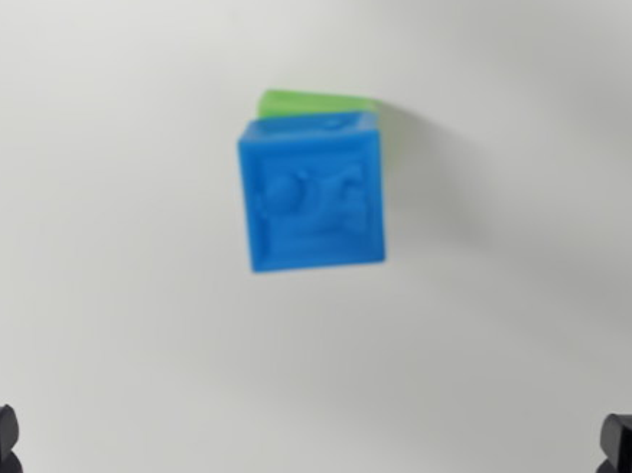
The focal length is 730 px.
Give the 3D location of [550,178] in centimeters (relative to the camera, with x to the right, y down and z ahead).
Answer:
(12.3, -3.1, 38.3)

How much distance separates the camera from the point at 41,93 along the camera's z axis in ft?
1.233

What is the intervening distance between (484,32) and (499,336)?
0.165 meters

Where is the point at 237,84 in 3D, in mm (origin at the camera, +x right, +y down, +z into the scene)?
(-40, -78, 373)

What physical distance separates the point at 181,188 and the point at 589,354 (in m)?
0.245

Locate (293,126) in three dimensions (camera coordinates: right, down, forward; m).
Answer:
(-0.009, -0.045, 0.298)

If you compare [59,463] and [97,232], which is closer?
[97,232]

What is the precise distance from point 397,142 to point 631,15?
0.423 ft

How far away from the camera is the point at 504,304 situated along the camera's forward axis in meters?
0.404

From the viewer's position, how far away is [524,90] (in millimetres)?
371

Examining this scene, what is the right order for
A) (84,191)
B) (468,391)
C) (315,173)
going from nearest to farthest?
(315,173) < (84,191) < (468,391)

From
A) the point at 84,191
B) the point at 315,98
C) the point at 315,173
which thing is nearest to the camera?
the point at 315,173

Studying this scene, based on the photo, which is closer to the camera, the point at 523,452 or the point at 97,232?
the point at 97,232

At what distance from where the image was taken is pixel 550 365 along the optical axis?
16.28 inches

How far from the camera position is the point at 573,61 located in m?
0.367

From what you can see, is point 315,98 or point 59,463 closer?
point 315,98

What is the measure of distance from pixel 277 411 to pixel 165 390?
66 millimetres

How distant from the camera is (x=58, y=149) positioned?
0.384 meters

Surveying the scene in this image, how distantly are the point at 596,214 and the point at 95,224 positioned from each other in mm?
268

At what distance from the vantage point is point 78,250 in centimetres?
39.9

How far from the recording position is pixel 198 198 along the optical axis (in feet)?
1.279

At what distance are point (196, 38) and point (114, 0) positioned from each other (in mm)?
43

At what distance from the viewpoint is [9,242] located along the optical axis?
399 millimetres
